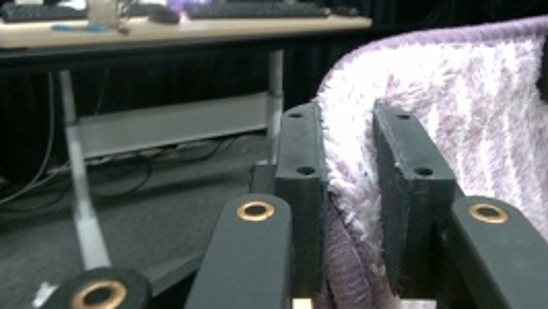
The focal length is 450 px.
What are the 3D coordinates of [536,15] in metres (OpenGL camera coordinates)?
(0.758, 0.399, -1.211)

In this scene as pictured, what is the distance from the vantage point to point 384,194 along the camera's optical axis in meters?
0.090

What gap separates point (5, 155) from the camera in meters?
1.760

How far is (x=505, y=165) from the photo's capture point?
0.465ft

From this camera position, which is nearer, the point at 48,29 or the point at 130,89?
the point at 48,29

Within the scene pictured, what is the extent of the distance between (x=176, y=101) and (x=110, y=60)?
1093 mm

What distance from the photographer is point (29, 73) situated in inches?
34.08

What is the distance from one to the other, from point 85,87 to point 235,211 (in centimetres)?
181.5

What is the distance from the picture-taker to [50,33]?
1015 millimetres

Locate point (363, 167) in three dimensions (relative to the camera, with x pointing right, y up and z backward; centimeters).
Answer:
(1.9, -0.3, -9.6)

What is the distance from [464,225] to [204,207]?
171.6cm

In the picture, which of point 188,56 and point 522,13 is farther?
point 522,13

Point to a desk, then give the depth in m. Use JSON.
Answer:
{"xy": [172, 27], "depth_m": 1.156}

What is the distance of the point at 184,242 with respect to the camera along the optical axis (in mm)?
1552

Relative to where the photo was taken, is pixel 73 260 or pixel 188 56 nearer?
pixel 188 56

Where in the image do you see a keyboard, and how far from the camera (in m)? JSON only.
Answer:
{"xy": [260, 7], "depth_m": 1.454}

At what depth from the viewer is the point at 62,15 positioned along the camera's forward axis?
1.181m

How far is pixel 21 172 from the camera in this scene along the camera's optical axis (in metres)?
1.810

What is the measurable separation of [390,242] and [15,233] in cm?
176.4
